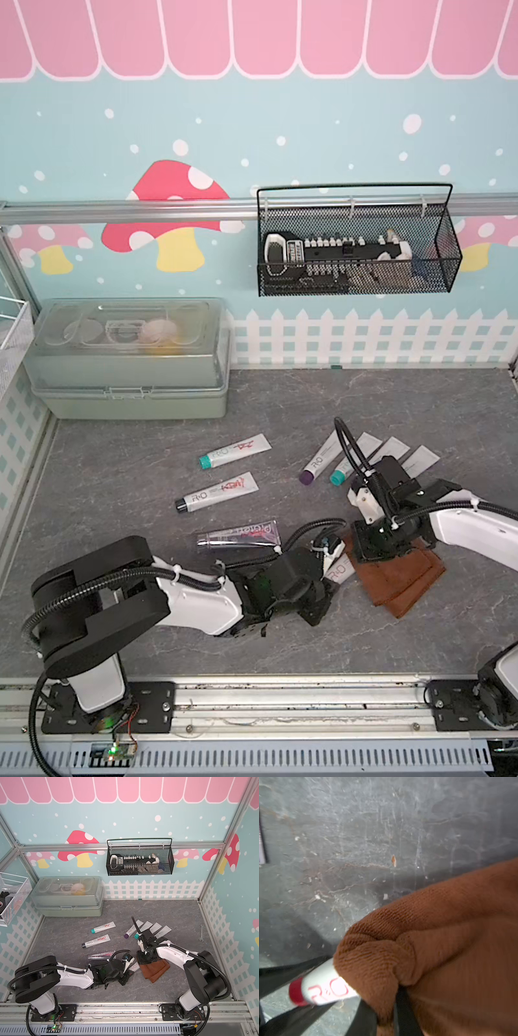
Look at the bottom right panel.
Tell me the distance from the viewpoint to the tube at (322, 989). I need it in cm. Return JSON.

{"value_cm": 11.4}

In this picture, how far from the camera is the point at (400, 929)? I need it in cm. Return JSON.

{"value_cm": 9.1}

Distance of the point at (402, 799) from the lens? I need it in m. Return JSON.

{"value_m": 0.090}

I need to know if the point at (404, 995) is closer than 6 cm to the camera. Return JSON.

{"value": false}

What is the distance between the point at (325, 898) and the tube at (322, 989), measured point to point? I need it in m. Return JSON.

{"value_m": 0.070}

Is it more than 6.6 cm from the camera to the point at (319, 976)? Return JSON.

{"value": true}

